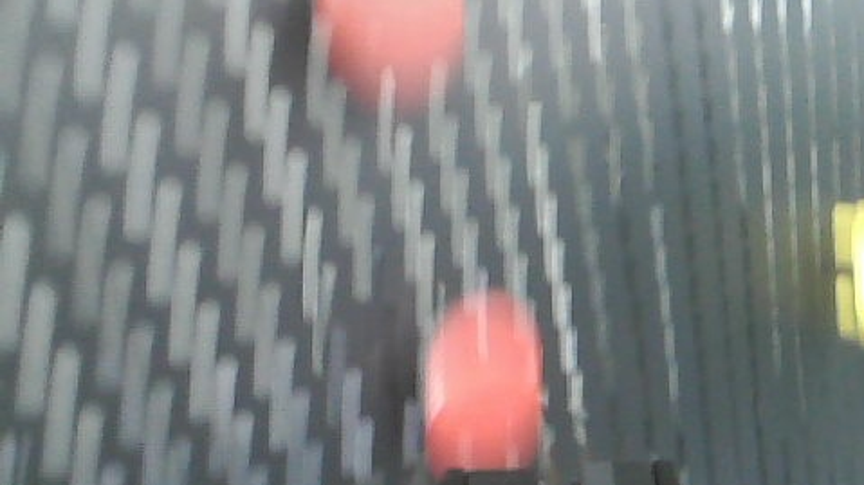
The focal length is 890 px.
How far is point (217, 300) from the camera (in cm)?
22.4
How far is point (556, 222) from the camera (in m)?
0.288
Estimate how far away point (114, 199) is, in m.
0.207
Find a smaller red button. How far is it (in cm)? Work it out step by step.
Pixel: (484, 379)
Edge pixels: (424, 384), (541, 380)
Size in pixels = sqrt((541 - 424)^2 + (384 - 380)^2) = 117 px
Physical size ≈ 3.4 cm
Distance from the camera = focal length * physical size / size in pixels = 890 * 3.4 / 117 = 25.9 cm
